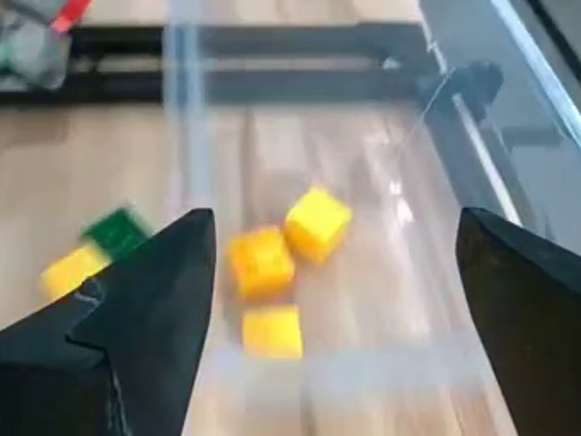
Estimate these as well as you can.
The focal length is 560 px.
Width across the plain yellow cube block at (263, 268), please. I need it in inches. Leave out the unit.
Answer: 1.4
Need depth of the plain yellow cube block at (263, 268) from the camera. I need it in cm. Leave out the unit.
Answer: 32.3
